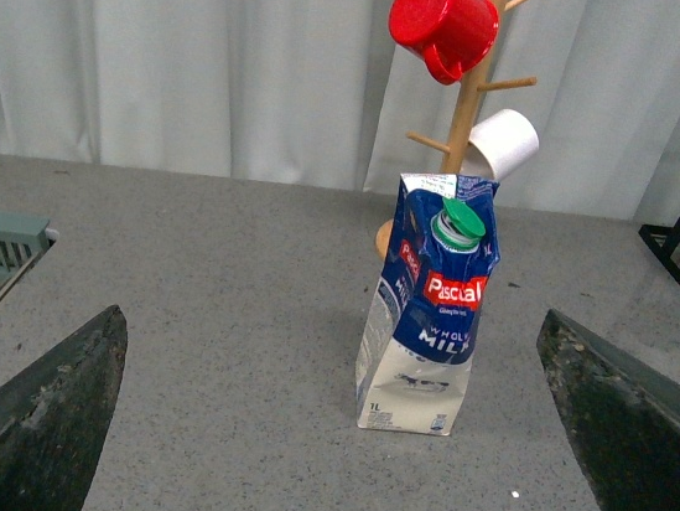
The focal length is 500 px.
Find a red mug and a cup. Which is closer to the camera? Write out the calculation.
Red mug: at (445, 22), depth ~ 40.1 cm
Cup: at (502, 143), depth ~ 51.5 cm
Depths: 40.1 < 51.5
Answer: red mug
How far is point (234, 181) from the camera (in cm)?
73.2
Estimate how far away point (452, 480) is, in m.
0.367
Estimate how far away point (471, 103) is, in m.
0.492
